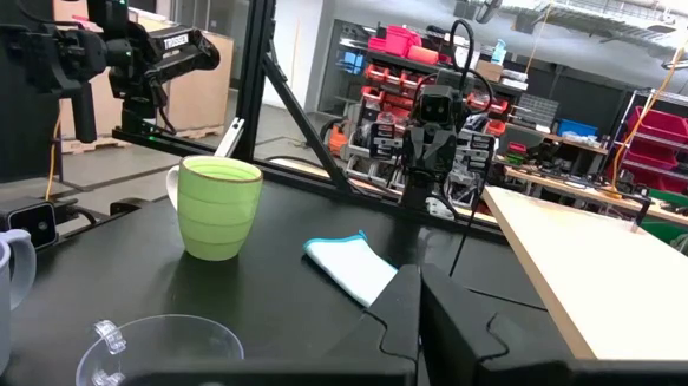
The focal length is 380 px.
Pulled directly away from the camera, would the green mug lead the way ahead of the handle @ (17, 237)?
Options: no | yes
yes
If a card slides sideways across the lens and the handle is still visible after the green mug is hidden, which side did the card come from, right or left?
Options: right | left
right
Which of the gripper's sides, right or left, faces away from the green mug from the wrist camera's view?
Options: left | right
right
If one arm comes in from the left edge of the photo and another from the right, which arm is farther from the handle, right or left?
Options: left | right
right
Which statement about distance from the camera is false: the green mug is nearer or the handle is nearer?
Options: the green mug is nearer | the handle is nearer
the green mug is nearer
